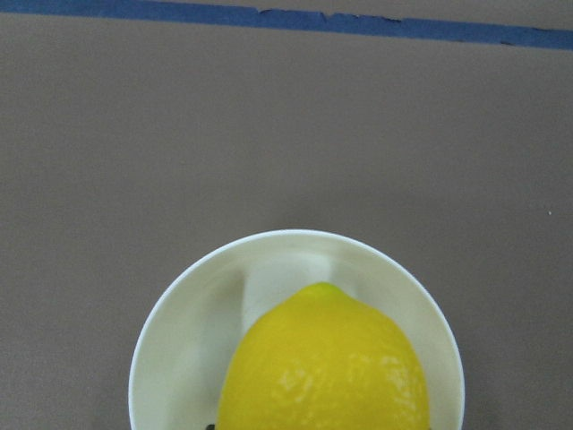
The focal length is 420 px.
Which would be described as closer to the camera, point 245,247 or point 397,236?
point 245,247

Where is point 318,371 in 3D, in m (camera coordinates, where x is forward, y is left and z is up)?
(0.137, -0.010, -0.051)

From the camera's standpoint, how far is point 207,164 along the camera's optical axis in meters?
0.198

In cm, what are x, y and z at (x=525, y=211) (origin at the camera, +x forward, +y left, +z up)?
(19.7, -11.3, 0.2)

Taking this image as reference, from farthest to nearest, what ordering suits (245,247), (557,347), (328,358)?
(557,347), (245,247), (328,358)

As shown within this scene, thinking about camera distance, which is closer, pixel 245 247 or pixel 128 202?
pixel 245 247

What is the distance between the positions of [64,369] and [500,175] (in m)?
0.227

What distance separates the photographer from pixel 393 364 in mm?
146

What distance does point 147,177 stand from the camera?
198 mm

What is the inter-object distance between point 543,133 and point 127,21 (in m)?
0.206

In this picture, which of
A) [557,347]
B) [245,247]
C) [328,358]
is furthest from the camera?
[557,347]

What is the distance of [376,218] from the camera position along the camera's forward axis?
197 mm

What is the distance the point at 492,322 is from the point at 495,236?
4.1 centimetres

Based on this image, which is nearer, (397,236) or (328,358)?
(328,358)

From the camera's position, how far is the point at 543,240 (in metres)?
0.197

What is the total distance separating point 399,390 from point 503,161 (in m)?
0.121

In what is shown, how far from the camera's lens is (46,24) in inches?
7.82

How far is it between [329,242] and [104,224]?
0.109 m

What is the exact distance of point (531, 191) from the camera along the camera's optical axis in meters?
0.198

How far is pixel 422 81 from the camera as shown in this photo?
19.9 centimetres

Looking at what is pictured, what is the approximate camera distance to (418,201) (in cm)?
19.7

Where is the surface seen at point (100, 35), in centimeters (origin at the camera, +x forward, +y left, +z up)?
(19.9, 8.9, 8.7)

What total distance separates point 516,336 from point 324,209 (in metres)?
0.108
